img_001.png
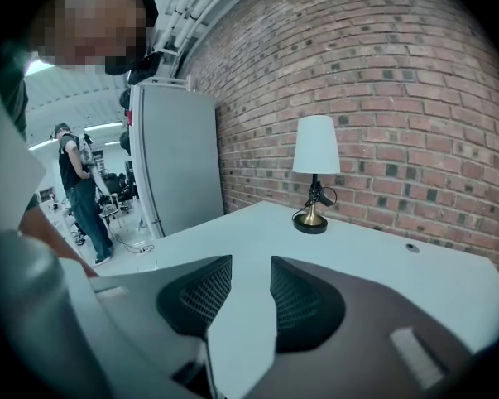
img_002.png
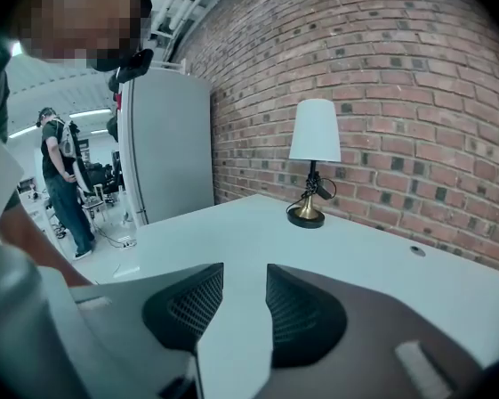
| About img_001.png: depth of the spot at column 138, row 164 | 0.532m |
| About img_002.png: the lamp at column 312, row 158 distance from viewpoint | 0.321m |
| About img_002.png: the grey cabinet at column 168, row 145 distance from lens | 0.663m |
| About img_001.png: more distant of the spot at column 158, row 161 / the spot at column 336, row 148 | the spot at column 158, row 161 |
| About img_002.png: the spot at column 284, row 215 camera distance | 0.495m |
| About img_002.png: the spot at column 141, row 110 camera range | 0.501m |
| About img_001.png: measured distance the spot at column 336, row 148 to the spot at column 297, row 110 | 0.292m |
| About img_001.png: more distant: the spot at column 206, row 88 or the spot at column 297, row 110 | the spot at column 206, row 88 |
